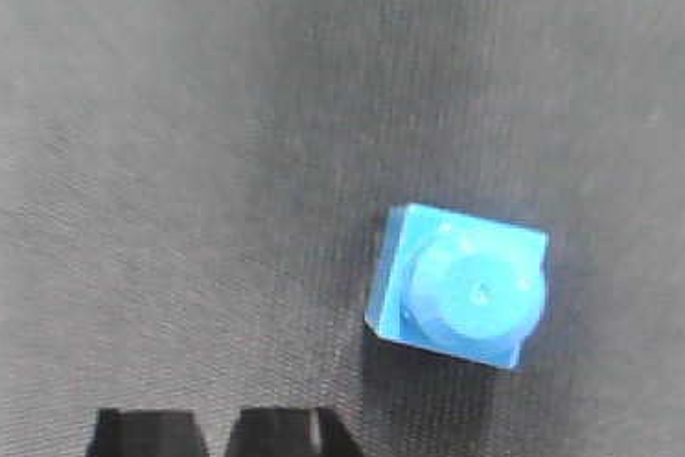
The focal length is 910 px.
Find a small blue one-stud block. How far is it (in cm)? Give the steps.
Location: (459, 286)
Endpoints: (443, 353), (477, 217)
Size in the image = √((477 - 443)² + (353 - 217)²) = 140 px
Physical size ≈ 3.1 cm
Distance from the camera = focal length · physical size / size in the image = 910 · 3.1 / 140 = 20.1 cm
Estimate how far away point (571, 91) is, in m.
0.230
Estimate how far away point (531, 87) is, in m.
0.231
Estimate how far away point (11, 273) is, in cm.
24.0
